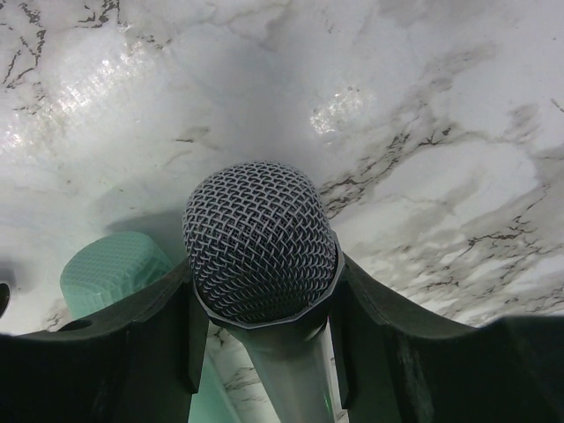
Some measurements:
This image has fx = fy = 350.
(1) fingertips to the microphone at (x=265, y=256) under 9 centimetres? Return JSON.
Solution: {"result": true}
